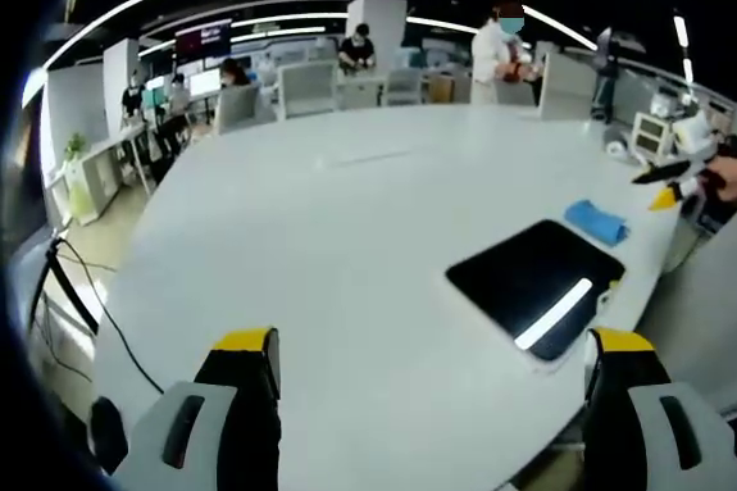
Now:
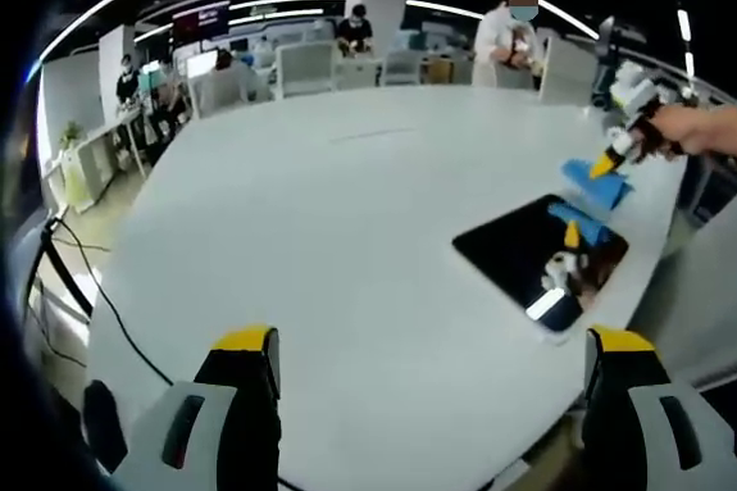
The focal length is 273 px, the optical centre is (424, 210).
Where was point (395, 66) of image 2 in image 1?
[396, 84]
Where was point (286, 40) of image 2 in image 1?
[288, 58]
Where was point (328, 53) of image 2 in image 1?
[329, 72]
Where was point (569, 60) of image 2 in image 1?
[568, 75]
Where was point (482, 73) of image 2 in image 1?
[481, 90]
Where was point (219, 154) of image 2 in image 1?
[220, 178]
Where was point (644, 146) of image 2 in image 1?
moved
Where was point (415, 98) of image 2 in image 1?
[415, 118]
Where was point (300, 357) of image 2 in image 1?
[297, 384]
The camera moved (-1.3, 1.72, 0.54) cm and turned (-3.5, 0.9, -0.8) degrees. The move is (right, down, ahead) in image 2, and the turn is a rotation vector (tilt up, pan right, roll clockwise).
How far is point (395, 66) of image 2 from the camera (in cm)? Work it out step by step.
Same point in image 1: (396, 84)
Lens distortion: too large to triangulate
Depth ≈ 288.1 cm
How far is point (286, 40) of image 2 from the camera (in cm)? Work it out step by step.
Same point in image 1: (288, 58)
Lens distortion: too large to triangulate
Depth ≈ 455.1 cm
